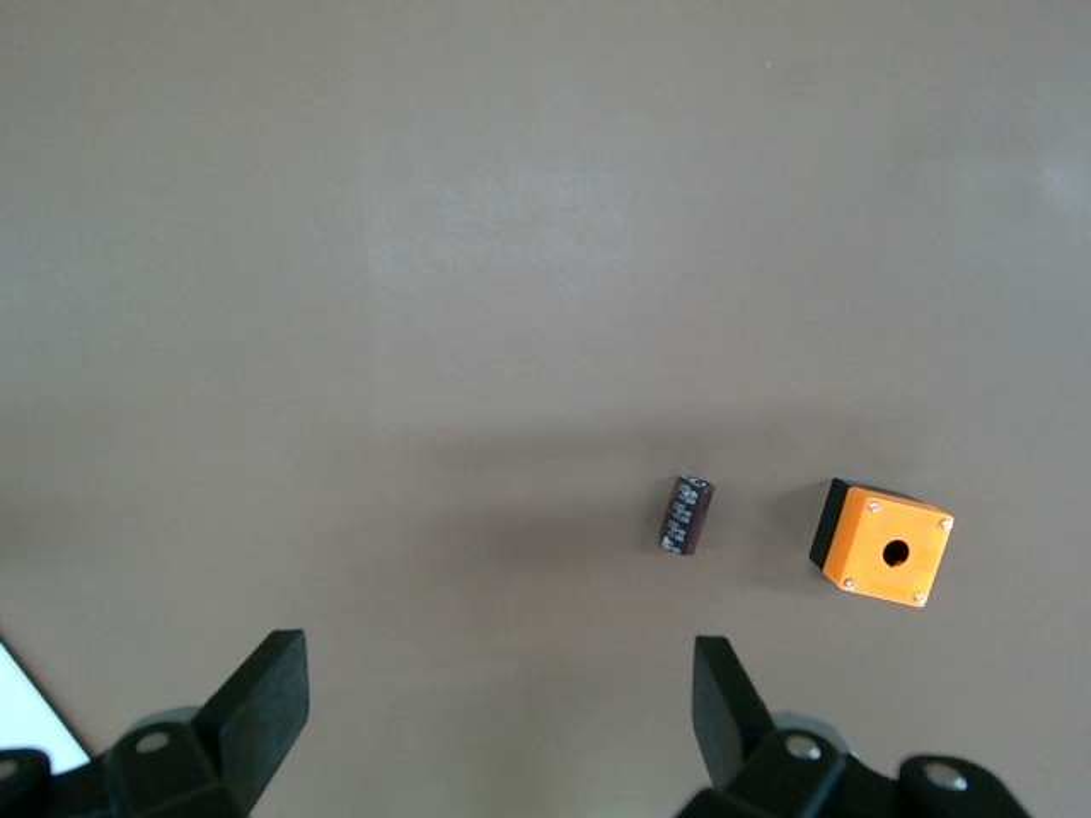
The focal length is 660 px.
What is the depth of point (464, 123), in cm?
51.8
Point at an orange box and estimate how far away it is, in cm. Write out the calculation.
Location: (880, 541)
Endpoints: (864, 594), (895, 493)
Apparent span = √((895 - 864)² + (594 - 493)²) = 106 px
Actual span ≈ 8.2 cm
Depth = focal length · actual span / apparent span = 660 · 8.2 / 106 = 51.1 cm
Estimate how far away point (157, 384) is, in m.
0.552
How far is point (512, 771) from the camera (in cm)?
60.4
